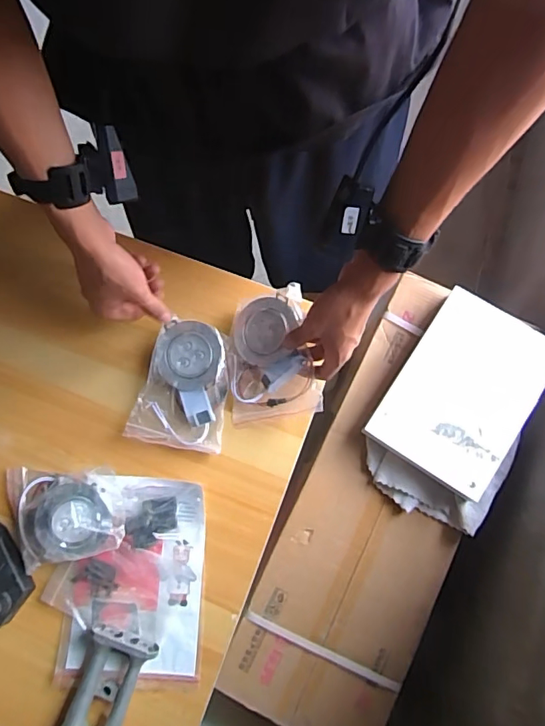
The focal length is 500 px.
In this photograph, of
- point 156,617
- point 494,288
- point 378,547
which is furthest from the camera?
point 494,288

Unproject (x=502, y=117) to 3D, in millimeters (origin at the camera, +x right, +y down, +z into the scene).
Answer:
(156, -166, 339)

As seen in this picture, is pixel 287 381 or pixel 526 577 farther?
pixel 526 577

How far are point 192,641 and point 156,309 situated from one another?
0.370m

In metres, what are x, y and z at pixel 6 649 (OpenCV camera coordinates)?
(-0.295, 0.318, 0.554)

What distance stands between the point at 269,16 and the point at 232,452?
439 millimetres

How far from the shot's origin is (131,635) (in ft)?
1.797

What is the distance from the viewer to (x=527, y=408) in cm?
77.9

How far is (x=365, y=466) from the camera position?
2.746 feet

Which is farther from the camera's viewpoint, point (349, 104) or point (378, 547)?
point (378, 547)

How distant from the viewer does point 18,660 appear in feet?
1.811

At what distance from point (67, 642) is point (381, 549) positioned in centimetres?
48.1

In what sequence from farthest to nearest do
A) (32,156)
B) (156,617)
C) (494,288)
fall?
(494,288) → (156,617) → (32,156)

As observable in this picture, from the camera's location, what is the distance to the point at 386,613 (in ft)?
2.595

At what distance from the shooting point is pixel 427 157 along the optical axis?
378mm

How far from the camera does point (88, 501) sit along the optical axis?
0.549m

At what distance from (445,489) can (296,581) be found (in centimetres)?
28.3

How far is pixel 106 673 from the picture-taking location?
0.538m

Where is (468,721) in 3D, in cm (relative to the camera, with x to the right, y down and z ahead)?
(29.7, 54.3, 75.6)

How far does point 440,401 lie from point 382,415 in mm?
94

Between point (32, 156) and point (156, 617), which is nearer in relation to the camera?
point (32, 156)

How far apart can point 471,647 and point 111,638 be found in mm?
587

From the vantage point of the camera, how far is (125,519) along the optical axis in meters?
0.561
